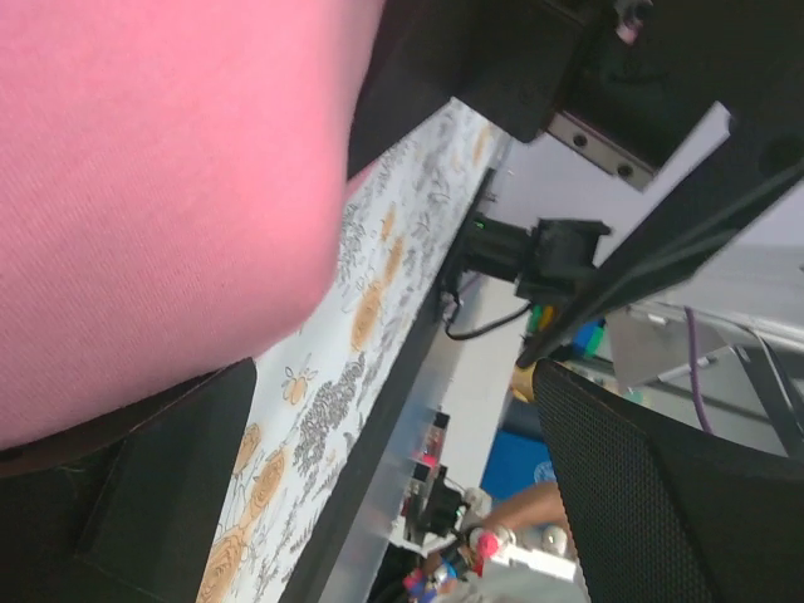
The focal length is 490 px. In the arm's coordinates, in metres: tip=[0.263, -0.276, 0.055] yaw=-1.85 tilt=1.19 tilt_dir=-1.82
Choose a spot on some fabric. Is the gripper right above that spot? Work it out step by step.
Fabric: at (322, 377)
Going straight down, the gripper lands at: (252, 319)
Gap right in the picture ≈ 0.033 m
Gap up in the picture ≈ -0.081 m
Picture right, in the arm's axes = (cos(yaw), sin(yaw)) = (cos(-1.85), sin(-1.85)) = (-0.276, -0.961)
Picture up, in the arm's axes = (-sin(yaw), cos(yaw)) = (0.961, -0.276)
Move = gap right × picture right + gap up × picture up = 0.033 × (-0.276, -0.961) + (-0.081) × (0.961, -0.276) = (-0.087, -0.009) m
New position = tip + move = (0.263, -0.276) + (-0.087, -0.009) = (0.176, -0.285) m
Distance to move = √((-0.087)² + (-0.009)²) = 0.087 m
Lined up (within 0.02 m)? 0.087 ≥ 0.02, so no
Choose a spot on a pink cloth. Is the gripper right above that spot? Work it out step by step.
Pink cloth: at (173, 131)
Going straight down, the gripper lands at: (252, 319)
Gap right in the picture ≈ -0.022 m
Gap up in the picture ≈ 0.082 m
Picture right, in the arm's axes = (cos(yaw), sin(yaw)) = (cos(-1.85), sin(-1.85)) = (-0.276, -0.961)
Picture up, in the arm's axes = (-sin(yaw), cos(yaw)) = (0.961, -0.276)
Move = gap right × picture right + gap up × picture up = -0.022 × (-0.276, -0.961) + 0.082 × (0.961, -0.276) = (0.085, -0.001) m
New position = tip + move = (0.263, -0.276) + (0.085, -0.001) = (0.348, -0.277) m
Distance to move = √(0.085² + (-0.001)²) = 0.085 m
Lined up (within 0.02 m)? 0.085 ≥ 0.02, so no
